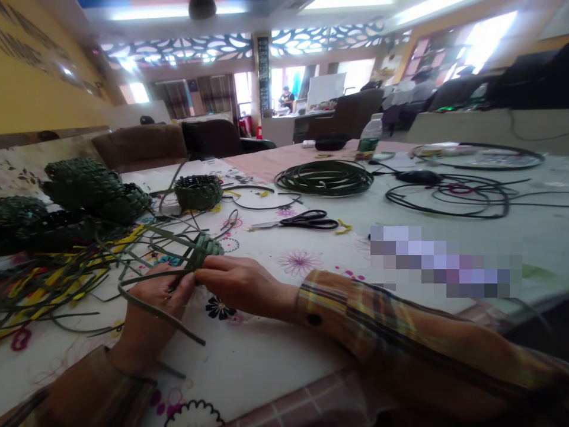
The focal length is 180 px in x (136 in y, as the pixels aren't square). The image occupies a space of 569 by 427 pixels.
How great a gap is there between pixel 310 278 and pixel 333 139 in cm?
111.1

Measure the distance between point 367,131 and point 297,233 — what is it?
699 mm

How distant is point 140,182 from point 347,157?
0.980 metres

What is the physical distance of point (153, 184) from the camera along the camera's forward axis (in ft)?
2.266

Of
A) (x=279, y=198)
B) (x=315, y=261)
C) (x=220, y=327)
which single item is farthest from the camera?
(x=279, y=198)

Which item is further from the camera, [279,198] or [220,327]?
[279,198]

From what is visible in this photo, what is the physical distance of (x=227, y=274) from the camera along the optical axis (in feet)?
0.640

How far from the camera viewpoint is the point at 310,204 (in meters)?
0.592

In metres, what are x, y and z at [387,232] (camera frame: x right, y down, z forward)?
(0.189, 0.050, 0.441)

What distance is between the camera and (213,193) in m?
0.514

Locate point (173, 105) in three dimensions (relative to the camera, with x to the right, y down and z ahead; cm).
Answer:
(-281.8, -376.0, 427.3)

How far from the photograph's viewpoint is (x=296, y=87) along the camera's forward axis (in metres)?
5.660

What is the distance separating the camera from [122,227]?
43.3 cm

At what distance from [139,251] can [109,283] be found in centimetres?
12.3

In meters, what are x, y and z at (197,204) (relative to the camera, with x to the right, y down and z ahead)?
(-0.255, -0.037, 0.506)

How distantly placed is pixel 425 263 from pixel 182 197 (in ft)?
1.867

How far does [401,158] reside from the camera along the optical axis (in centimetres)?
95.9

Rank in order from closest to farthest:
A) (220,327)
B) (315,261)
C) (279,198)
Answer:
(220,327) < (315,261) < (279,198)

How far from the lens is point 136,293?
6.45 inches

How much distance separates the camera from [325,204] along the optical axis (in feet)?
1.939

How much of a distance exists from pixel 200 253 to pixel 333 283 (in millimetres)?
190
